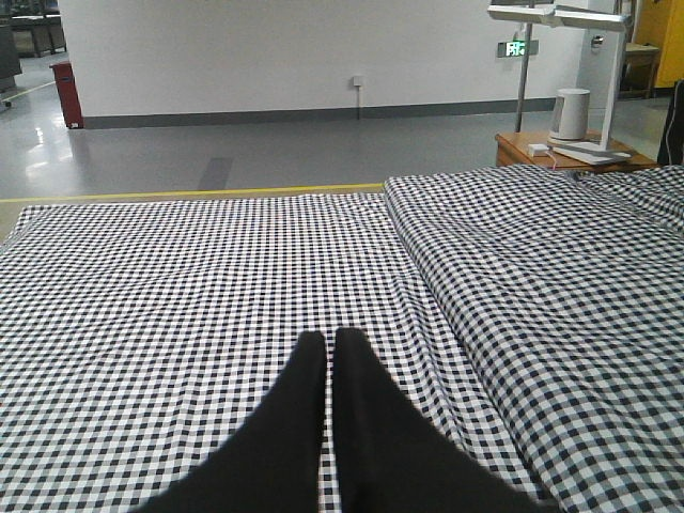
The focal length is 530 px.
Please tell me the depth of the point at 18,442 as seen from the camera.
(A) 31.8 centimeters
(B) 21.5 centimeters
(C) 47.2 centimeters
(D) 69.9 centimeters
D
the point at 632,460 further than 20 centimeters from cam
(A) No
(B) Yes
B
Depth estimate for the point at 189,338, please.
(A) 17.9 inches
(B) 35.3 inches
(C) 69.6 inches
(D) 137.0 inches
B
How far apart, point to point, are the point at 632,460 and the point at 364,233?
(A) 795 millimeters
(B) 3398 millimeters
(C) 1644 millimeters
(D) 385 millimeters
A
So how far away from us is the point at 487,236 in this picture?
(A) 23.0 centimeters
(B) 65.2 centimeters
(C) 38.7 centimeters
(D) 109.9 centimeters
D
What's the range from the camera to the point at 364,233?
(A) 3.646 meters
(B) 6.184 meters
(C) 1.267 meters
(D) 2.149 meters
C
